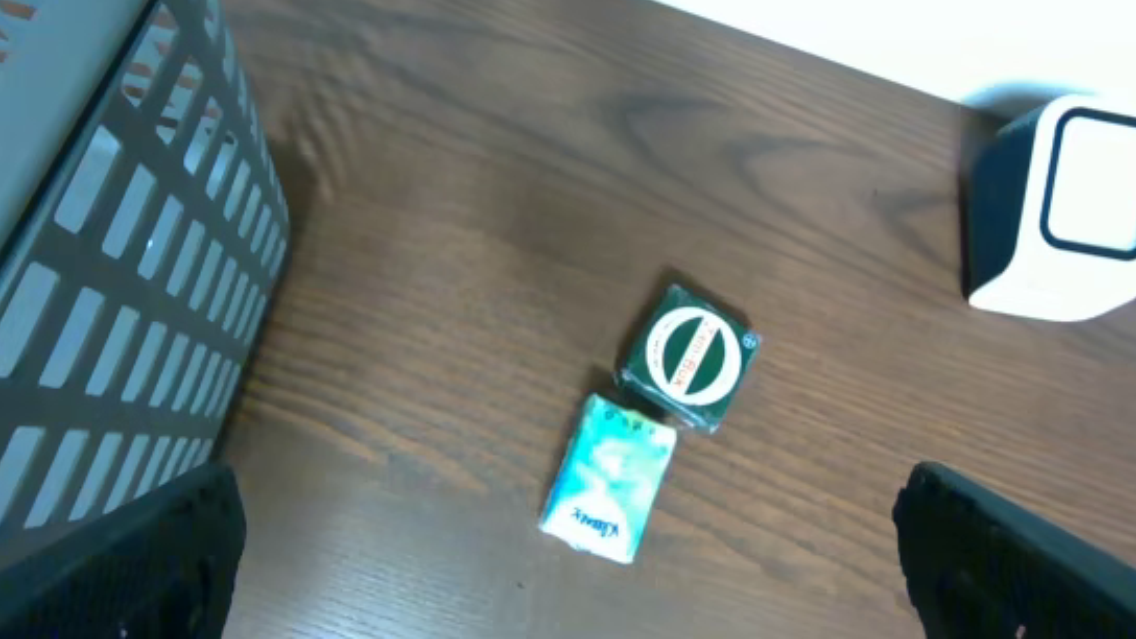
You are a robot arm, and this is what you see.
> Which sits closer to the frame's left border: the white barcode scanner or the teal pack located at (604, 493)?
The teal pack
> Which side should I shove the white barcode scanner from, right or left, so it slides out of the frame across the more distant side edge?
Right
